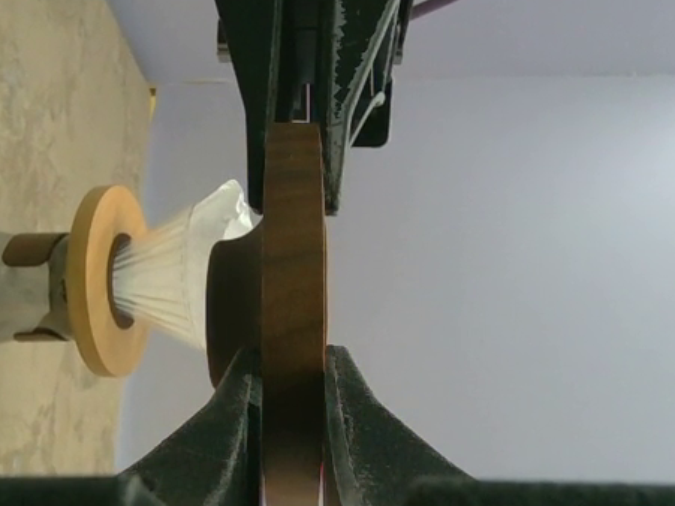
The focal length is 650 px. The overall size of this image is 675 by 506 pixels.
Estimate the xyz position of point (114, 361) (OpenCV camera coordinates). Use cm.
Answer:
(-13.5, 6.5, 38.1)

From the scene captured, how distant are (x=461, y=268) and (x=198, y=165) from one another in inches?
15.62

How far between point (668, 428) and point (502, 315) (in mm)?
236

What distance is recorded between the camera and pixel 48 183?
0.606 metres

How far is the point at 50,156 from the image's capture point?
0.607 m

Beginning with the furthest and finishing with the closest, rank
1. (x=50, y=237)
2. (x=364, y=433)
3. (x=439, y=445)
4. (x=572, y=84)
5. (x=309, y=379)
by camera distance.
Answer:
(x=572, y=84), (x=439, y=445), (x=50, y=237), (x=309, y=379), (x=364, y=433)

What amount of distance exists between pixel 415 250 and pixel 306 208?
755 mm

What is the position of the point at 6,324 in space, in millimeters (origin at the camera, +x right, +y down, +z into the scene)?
(-203, 44, 384)

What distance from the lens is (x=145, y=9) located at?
0.817 meters

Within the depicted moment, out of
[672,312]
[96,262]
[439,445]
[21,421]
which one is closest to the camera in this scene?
[96,262]

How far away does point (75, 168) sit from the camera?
2.180 ft

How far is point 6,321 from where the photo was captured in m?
0.383

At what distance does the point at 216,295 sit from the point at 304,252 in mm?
55

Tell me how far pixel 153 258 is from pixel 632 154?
0.766m

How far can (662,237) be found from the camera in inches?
34.66

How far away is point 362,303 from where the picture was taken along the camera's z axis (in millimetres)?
851

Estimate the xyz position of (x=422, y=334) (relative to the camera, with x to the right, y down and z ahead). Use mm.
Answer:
(107, 105, 836)

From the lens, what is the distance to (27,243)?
385 millimetres

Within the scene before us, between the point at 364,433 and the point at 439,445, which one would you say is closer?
the point at 364,433

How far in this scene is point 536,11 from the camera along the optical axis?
84.3 cm

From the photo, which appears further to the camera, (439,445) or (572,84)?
(572,84)

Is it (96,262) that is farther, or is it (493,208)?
(493,208)

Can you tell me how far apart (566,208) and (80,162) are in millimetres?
620
